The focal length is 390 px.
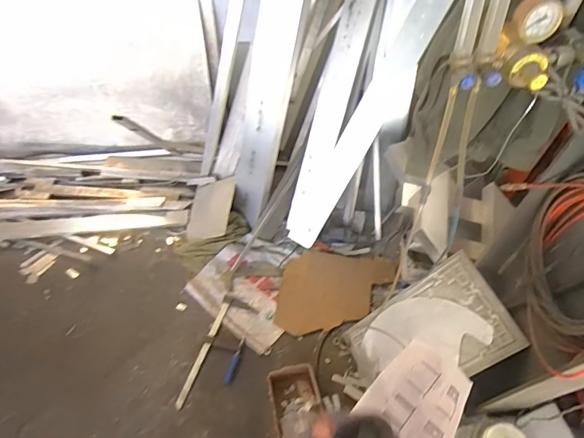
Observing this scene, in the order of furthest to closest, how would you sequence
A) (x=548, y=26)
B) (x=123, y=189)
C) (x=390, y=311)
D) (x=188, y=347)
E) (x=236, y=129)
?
1. (x=123, y=189)
2. (x=236, y=129)
3. (x=188, y=347)
4. (x=390, y=311)
5. (x=548, y=26)

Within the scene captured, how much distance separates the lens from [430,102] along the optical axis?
2.436ft

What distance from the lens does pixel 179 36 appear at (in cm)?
181.1

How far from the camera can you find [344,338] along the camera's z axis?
59.49 inches

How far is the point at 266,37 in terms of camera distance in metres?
1.31

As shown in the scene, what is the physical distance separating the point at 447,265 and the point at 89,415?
1357 mm

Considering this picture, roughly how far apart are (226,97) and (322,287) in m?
0.89

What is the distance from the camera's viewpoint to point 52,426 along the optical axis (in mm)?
1431

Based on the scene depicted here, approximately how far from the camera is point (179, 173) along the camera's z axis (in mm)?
1940

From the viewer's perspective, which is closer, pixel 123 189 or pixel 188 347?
pixel 188 347

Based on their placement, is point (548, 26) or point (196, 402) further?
point (196, 402)

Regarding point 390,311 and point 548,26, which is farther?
point 390,311

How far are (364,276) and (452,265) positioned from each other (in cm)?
45.0

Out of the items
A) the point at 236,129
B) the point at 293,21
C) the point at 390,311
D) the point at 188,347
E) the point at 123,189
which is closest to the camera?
the point at 293,21

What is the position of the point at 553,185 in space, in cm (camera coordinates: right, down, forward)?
(61.7, -8.0, 86.6)

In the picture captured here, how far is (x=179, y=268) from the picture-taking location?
5.547 feet

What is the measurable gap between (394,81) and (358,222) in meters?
0.65

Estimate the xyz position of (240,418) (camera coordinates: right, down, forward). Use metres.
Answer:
(-0.179, 0.700, 1.369)

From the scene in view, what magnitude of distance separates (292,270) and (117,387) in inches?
30.88

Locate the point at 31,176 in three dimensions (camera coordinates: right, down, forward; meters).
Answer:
(-1.211, -0.199, 1.902)

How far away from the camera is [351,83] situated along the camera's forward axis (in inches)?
58.88

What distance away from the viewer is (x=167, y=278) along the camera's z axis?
1.69 m

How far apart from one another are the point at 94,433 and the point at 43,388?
0.30 metres
